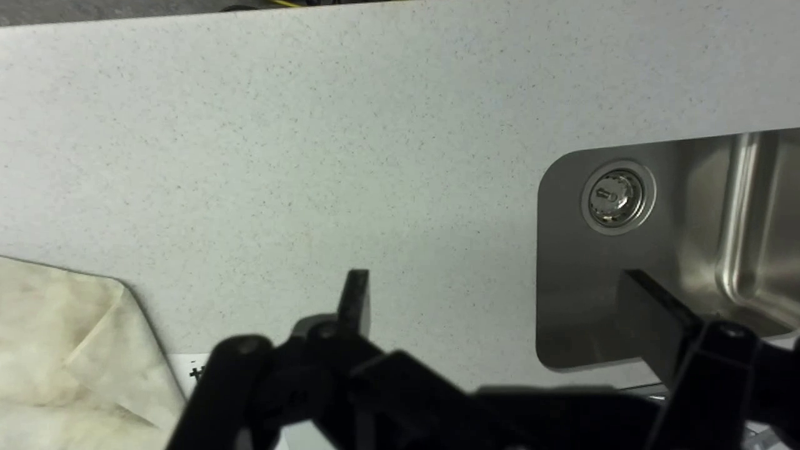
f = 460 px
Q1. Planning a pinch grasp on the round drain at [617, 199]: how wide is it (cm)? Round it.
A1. About 11 cm across.

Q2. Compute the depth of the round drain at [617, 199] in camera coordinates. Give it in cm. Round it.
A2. That's 65 cm.

